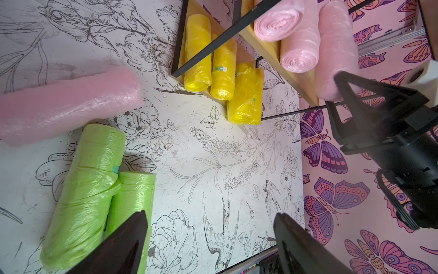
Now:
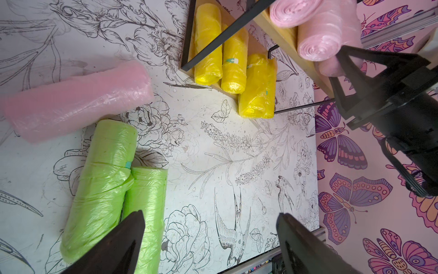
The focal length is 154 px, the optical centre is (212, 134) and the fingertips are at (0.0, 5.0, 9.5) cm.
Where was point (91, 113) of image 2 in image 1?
[78, 117]
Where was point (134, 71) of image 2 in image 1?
[124, 76]
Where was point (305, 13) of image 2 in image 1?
[286, 30]
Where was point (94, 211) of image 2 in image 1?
[78, 217]
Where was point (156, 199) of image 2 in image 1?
[143, 203]
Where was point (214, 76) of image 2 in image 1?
[203, 83]
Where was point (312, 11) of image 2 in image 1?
[292, 28]
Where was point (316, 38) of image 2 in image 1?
[296, 52]
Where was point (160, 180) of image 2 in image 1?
[148, 185]
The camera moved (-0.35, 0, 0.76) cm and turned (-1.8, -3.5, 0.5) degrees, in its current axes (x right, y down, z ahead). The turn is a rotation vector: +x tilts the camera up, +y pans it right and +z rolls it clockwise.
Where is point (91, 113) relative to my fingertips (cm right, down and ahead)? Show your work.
Match in image 1: (78, 117)
Lens distortion: small
Corrected for the turn = (78, 117) rotated by (1.8, 3.5, -0.5) degrees = (93, 114)
Parallax in x = 93 - 91 = 2 px, too small to triangulate
Estimated depth ≈ 18.0 cm
Right of the camera ≈ -14.1 cm
Down from the camera ≈ -2.3 cm
Offset = (right, down, depth) - fingertips = (-14.1, -2.3, 18.0) - (0.0, 5.0, 9.5) = (-14.1, -7.3, 8.5) cm
Between the fingers? no
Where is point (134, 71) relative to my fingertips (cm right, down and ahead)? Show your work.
Match in image 1: (124, 76)
Lens distortion: small
Corrected for the turn = (124, 76) rotated by (1.8, 3.5, -0.5) degrees = (135, 73)
Parallax in y = 73 - 71 = 2 px, too small to triangulate
Estimated depth ≈ 20.9 cm
Right of the camera ≈ -10.4 cm
Down from the camera ≈ -8.0 cm
Offset = (right, down, depth) - fingertips = (-10.4, -8.0, 20.9) - (0.0, 5.0, 9.5) = (-10.4, -13.0, 11.4) cm
Between the fingers? no
